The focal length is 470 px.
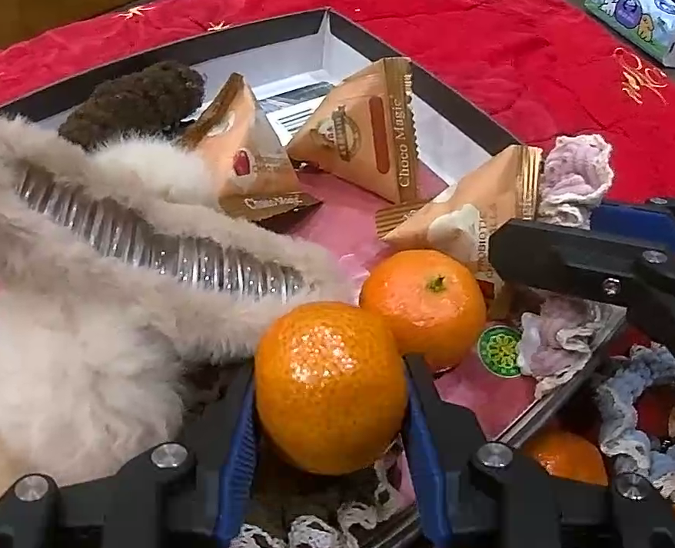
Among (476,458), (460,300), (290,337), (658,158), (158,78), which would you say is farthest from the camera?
(658,158)

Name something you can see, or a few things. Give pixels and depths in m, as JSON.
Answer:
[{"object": "mandarin", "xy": [330, 386], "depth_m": 0.093}]

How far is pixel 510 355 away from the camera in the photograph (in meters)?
0.15

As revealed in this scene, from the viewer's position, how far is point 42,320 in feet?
0.29

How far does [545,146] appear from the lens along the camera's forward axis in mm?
236

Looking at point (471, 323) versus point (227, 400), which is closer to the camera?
point (227, 400)

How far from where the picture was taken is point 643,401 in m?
0.15

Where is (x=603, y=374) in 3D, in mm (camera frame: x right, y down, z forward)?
(91, 36, 142)

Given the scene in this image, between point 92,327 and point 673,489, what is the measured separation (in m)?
0.17

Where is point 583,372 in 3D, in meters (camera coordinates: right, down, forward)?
(0.068, 0.028, 0.116)

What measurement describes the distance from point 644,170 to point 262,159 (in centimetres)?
22.9

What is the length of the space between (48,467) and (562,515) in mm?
104

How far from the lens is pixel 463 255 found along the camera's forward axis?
0.476 feet

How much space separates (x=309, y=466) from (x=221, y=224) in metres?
0.07

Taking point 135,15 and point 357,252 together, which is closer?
point 357,252

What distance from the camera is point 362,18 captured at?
307 millimetres

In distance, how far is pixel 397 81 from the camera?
161 millimetres

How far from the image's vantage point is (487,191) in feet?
0.47
